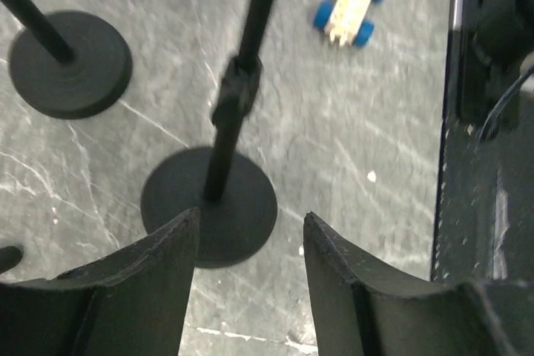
How far is it, along the gripper's heading, from the fingertips to the clip stand at (69, 52)? -> 19.3cm
Would the joint at (239, 85) remain out ahead of the end effector after it moves 9cm forward? -> No
Is the clip stand at (69, 52) leftward or rightward of the gripper? -> Left
How far should the hand move laterally to line up with the joint at (239, 85)? -> 0.6cm to the left
